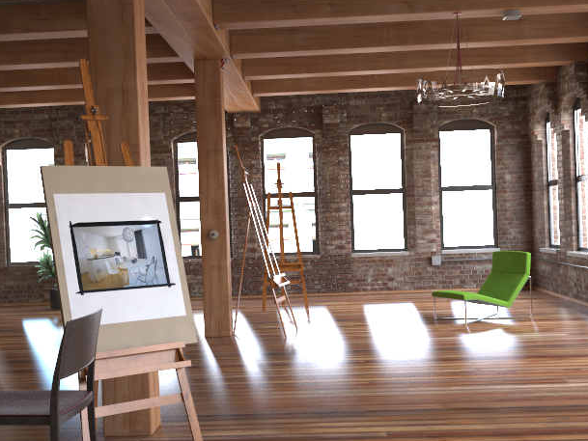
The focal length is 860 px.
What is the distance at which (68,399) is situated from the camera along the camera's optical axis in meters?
2.67

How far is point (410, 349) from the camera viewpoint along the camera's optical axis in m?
8.05

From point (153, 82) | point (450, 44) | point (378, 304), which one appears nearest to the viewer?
point (450, 44)

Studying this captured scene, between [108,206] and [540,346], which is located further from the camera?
[540,346]

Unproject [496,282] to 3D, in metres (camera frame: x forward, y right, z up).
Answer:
(10.41, 2.46, -0.75)

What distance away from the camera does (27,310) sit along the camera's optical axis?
13519 mm

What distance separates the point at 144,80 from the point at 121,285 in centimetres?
159

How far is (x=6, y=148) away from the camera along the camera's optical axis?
47.8 ft

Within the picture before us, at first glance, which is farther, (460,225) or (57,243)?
(460,225)

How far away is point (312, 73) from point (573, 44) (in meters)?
3.27

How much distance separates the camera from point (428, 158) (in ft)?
46.6

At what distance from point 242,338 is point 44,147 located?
693cm

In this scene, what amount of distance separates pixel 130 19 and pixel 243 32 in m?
4.50

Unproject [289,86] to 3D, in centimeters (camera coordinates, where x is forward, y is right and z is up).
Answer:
(1237, -7, 193)

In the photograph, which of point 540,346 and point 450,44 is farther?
point 450,44

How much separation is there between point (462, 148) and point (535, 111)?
4.52 ft

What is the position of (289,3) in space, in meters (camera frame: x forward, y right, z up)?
(7.98, -0.05, 2.02)

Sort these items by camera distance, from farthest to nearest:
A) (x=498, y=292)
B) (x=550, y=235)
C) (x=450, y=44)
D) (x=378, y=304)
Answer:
1. (x=550, y=235)
2. (x=378, y=304)
3. (x=498, y=292)
4. (x=450, y=44)

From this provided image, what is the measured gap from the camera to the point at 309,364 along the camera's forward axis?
293 inches

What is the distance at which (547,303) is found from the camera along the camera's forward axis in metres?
11.8

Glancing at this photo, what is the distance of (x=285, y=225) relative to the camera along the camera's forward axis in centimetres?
1444

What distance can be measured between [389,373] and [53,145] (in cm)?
929

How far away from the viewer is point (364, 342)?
8.67 metres
